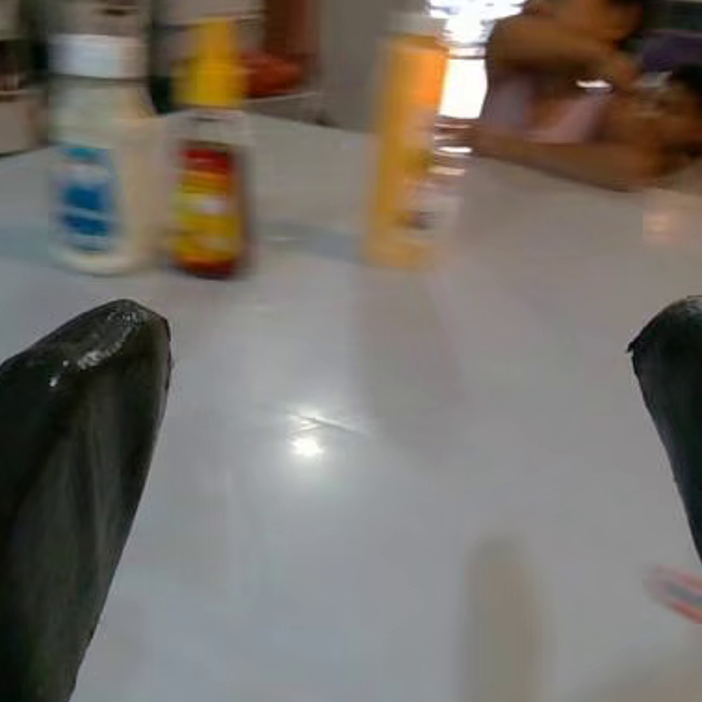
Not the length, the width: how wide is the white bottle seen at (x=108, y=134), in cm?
Approximately 6.2 cm.
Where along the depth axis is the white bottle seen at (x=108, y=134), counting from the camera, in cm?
Estimated at 43.1 cm.
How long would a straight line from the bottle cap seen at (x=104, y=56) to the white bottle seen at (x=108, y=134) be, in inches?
Best guess: 1.7 in.
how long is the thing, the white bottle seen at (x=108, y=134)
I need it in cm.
13.7 cm or so.
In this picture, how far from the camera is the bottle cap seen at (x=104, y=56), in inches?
It's 16.5 in away.
